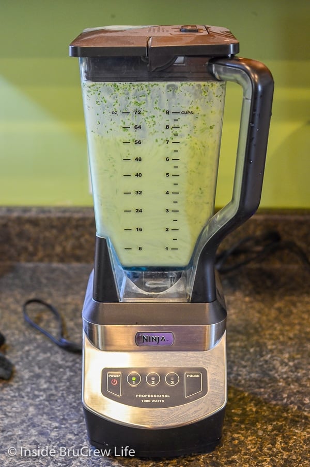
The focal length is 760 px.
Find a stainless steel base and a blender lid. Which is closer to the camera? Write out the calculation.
Stainless steel base: at (156, 362), depth ~ 80.5 cm
Blender lid: at (154, 43), depth ~ 70.8 cm
Comparison: 70.8 < 80.5
Answer: blender lid
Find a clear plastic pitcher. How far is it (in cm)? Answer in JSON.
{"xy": [156, 149], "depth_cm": 76.0}
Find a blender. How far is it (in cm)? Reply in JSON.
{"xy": [163, 229], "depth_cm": 80.0}
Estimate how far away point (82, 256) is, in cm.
115.1
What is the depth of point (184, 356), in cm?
80.6
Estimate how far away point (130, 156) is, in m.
0.76
